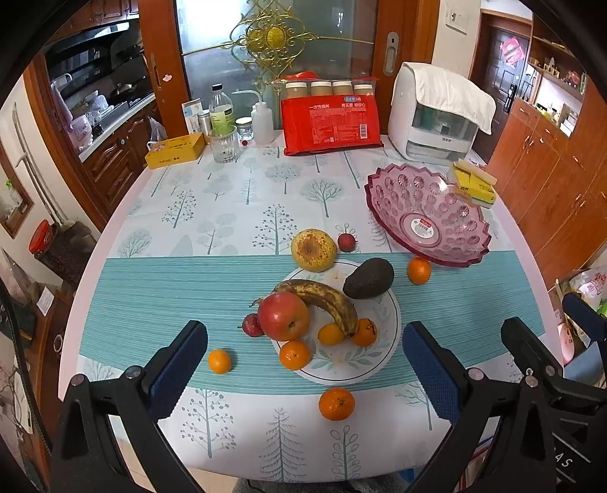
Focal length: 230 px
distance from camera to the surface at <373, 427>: 24.4 cm
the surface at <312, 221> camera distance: 45.2 cm
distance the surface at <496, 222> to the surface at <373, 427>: 58.6 cm
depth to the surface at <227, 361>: 28.0 cm
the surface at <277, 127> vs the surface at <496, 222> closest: the surface at <496, 222>
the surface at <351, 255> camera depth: 40.6 cm
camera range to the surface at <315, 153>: 60.2 cm
